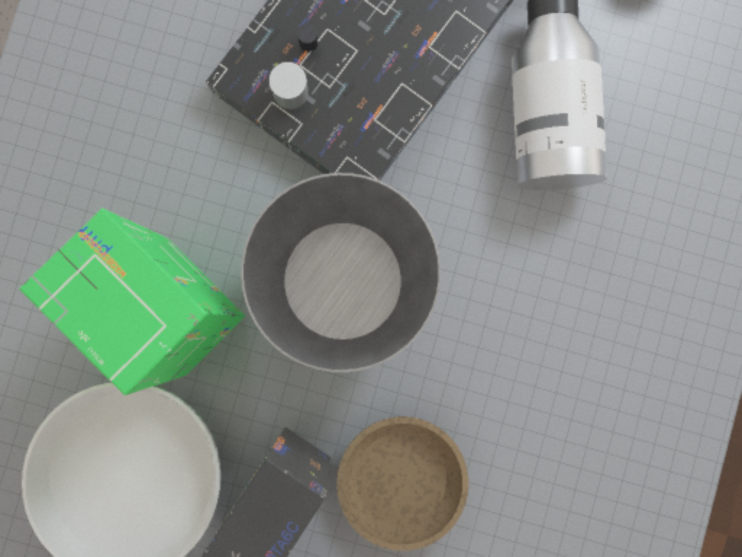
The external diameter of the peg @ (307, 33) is 0.4 inches.
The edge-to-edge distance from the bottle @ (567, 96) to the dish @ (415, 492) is 5.9 inches.
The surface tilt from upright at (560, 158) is 73°.
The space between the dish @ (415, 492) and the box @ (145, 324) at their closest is 3.9 inches.
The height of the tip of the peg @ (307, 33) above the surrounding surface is 0.6 inches.
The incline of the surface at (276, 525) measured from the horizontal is 0°.
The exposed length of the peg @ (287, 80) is 0.9 inches.
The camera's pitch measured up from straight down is 4°.
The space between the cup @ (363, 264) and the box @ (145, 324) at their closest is 0.5 inches.
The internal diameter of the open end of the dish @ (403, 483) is 2.8 inches.
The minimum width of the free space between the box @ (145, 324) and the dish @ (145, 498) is 0.4 inches.
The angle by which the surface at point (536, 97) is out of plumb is 47°.
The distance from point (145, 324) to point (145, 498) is 6.4 inches.
